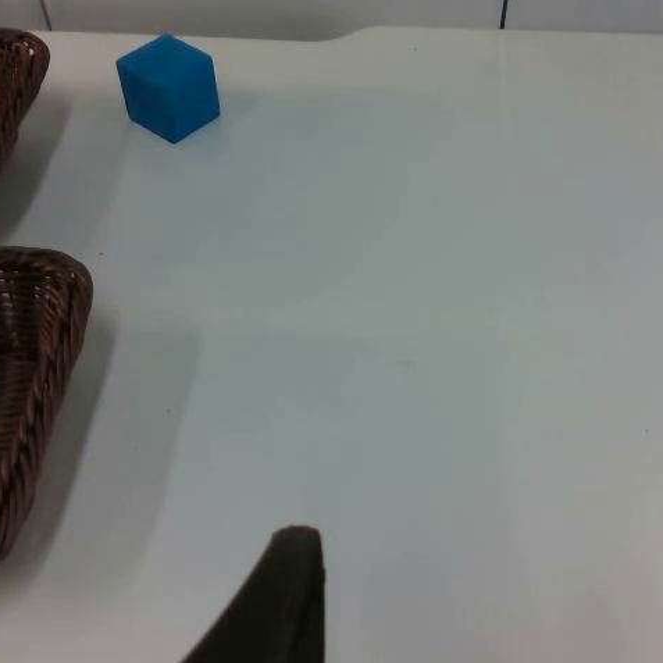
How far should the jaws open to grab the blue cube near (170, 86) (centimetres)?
7.4 centimetres
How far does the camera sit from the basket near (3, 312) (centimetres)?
47.1 centimetres
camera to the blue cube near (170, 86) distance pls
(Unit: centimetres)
59.4 centimetres
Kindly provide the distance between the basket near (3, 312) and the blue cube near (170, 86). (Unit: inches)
8.4 inches
